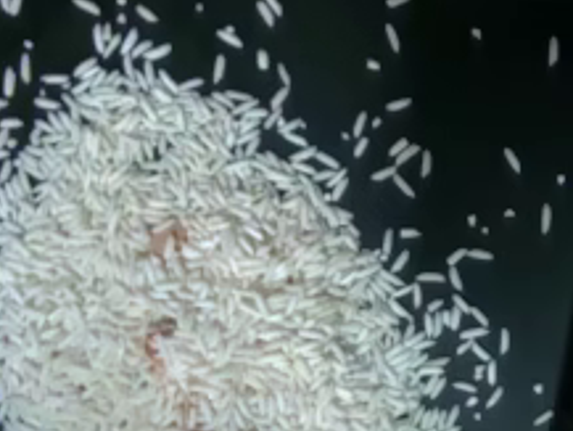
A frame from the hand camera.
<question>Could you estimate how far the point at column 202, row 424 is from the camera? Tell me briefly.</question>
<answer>The point at column 202, row 424 appears at a camera distance of 21.9 centimetres.</answer>
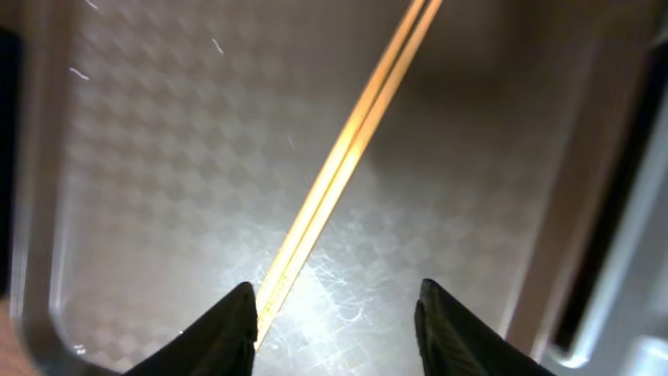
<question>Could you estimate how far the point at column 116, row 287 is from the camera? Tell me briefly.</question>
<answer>The point at column 116, row 287 appears at a camera distance of 21.3 centimetres.</answer>
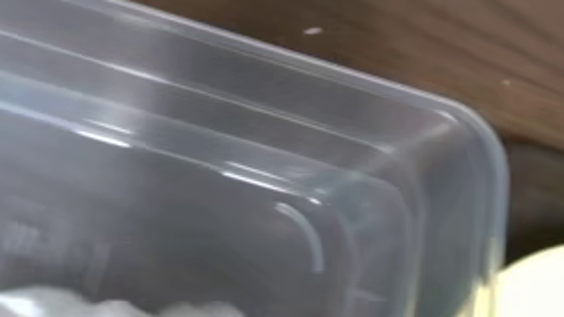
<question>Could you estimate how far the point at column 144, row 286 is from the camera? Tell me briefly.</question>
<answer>The point at column 144, row 286 appears at a camera distance of 24.4 centimetres.</answer>
